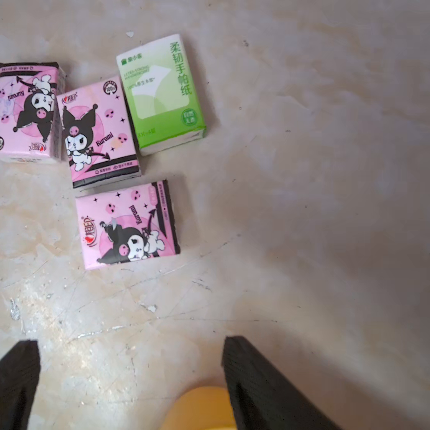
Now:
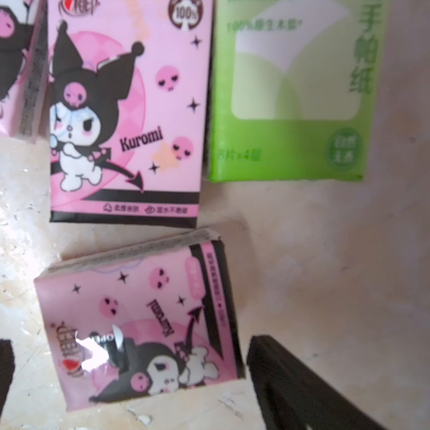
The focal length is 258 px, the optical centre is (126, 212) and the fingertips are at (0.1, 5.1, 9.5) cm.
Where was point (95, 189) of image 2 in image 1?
[89, 166]
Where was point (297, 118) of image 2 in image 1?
[165, 111]
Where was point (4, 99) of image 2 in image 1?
[45, 141]
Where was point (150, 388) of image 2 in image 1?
[128, 254]
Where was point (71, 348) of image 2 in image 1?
[90, 230]
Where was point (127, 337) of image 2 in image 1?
[118, 224]
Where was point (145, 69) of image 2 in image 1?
[99, 112]
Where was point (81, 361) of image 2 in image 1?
[94, 237]
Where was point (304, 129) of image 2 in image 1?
[169, 114]
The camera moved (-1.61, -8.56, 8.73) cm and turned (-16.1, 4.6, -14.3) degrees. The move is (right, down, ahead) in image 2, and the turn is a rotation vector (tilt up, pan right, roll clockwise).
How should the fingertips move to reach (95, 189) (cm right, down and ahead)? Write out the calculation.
In image 1: (89, 166)
Lens distortion: small
Corrected for the turn = (89, 166) rotated by (16.1, -4.6, 14.3) degrees = (87, 73)
Disparity in y = 73 - 189 = -116 px
Pixels from centre = 73 - 212 = -139 px
Depth = (focal length · move down - pixels from centre · move ahead) / disparity = (258 · (-8.56) - (-139) · 8.73) / (-116) = (-2208.48 - (-1213.47)) / (-116) = -995.01 / (-116) = 8.6 cm
Right of the camera = (x - centre x) · depth / focal length = (95 - 126) · 8.6 / 258 = -1.0 cm
Down from the camera = (y - centre y) · depth / focal length = (189 - 212) · 8.6 / 258 = -0.8 cm
From the fingertips = (right, down, depth) - fingertips = (-1.0, -0.8, 8.6) - (0.1, 5.1, 9.5) = (-1.1, -5.9, -0.9) cm
Would closing now pinch that exact spot? no
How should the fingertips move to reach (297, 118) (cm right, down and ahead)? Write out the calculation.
In image 1: (165, 111)
Lens distortion: small
Corrected for the turn = (165, 111) rotated by (16.1, -4.6, 14.3) degrees = (186, 30)
Disparity in x = 186 - 297 = -111 px
Pixels from centre = 186 - 126 = 60 px
Depth = (focal length · move right - pixels from centre · move ahead) / disparity = (258 · (-1.61) - 60 · 8.73) / (-111) = (-415.38 - 523.8) / (-111) = -939.18 / (-111) = 8.5 cm
Right of the camera ≈ 5.6 cm
Down from the camera ≈ -2.9 cm
From the fingertips = (right, down, depth) - fingertips = (5.6, -2.9, 8.5) - (0.1, 5.1, 9.5) = (5.5, -8.0, -1.0) cm
Would closing now pinch that exact spot? no
